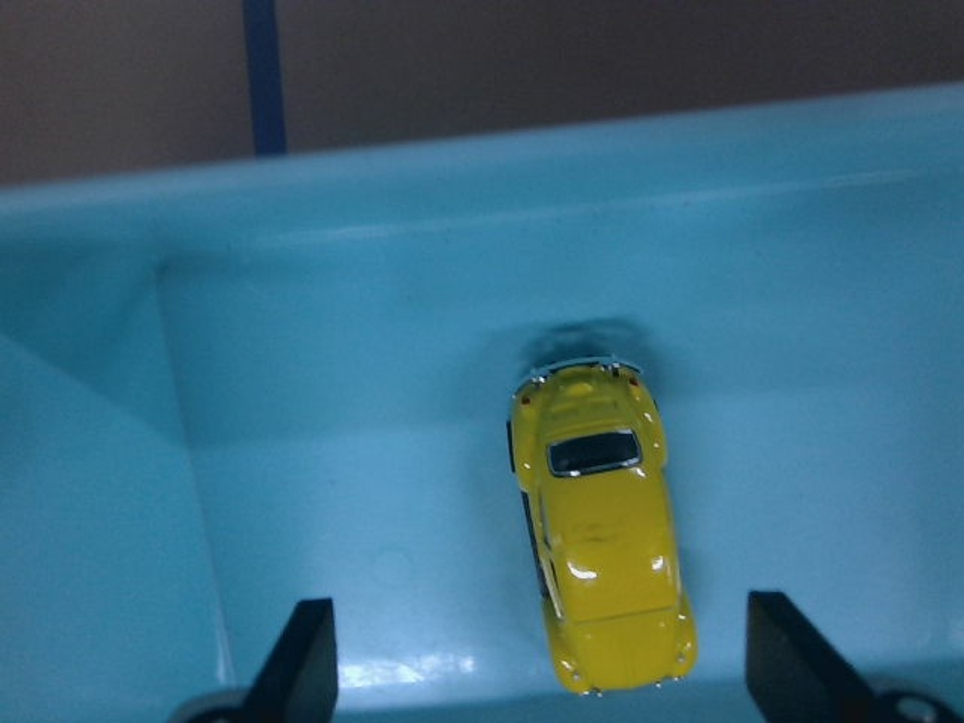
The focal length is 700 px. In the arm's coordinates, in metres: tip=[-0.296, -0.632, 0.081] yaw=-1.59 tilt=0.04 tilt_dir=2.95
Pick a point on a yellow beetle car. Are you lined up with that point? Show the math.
Yellow beetle car: pixel (600, 524)
Where the gripper would land: (527, 536)
Error right in the image ≈ 0.021 m
Error up in the image ≈ 0.007 m
Image right, in the arm's axes = (cos(yaw), sin(yaw)) = (cos(-1.59), sin(-1.59)) = (-0.019, -1.000)
Image up, in the arm's axes = (-sin(yaw), cos(yaw)) = (1.000, -0.019)
Move = error right × image right + error up × image up = 0.021 × (-0.019, -1.000) + 0.007 × (1.000, -0.019) = (0.007, -0.021) m
New position = tip + move = (-0.296, -0.632) + (0.007, -0.021) = (-0.289, -0.653) m
Length of the move = √(0.007² + (-0.021)²) = 0.022 m
Lined up (within 0.02 m)? 0.022 ≥ 0.02, so no
